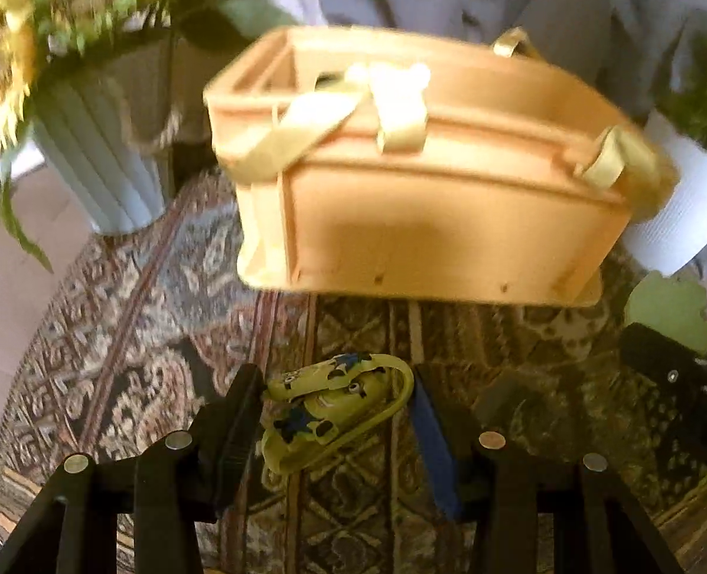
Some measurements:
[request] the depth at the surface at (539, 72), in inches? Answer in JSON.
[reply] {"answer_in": 10.5}
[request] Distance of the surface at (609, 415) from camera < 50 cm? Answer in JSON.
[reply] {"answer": true}
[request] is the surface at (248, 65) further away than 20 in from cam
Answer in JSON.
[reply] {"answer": false}
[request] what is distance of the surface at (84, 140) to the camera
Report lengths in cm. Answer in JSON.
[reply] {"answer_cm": 19.2}
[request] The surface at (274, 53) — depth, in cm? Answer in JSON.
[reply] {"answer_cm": 22.8}
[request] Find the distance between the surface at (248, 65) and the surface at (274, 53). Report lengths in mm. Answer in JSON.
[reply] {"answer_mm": 63}
